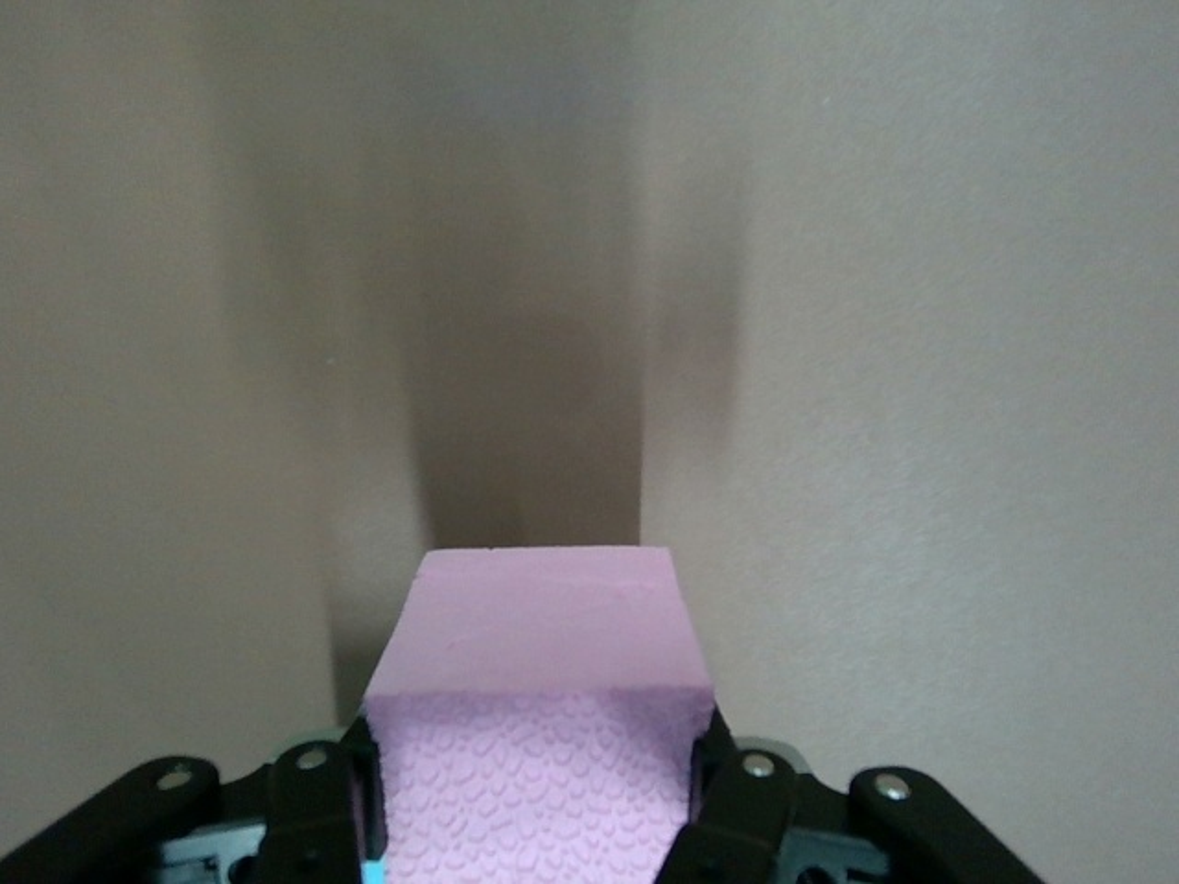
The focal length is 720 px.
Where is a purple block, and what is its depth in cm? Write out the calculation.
Location: (538, 698)
Edges: (367, 715), (708, 715)
Span in pixels = 708 - 367 = 341 px
True span ~ 5.8 cm
Depth = focal length * true span / span in pixels = 720 * 5.8 / 341 = 12.2 cm
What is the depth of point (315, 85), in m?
0.19
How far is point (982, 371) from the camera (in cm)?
18.8
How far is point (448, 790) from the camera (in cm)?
12.1
